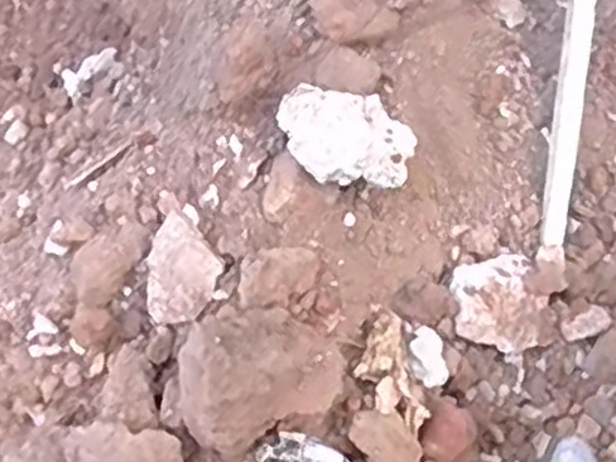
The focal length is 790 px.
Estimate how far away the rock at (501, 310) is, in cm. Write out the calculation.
Endpoints: (454, 319), (553, 319)
Physical size ~ 8.8 cm
Apparent size = 553 - 454 = 99 px
Depth = focal length * physical size / apparent size = 790 * 8.8 / 99 = 70.2 cm
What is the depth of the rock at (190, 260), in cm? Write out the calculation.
Endpoints: (173, 210), (173, 324)
Physical size ~ 9.1 cm
Apparent size = 324 - 210 = 114 px
Depth = focal length * physical size / apparent size = 790 * 9.1 / 114 = 63.1 cm
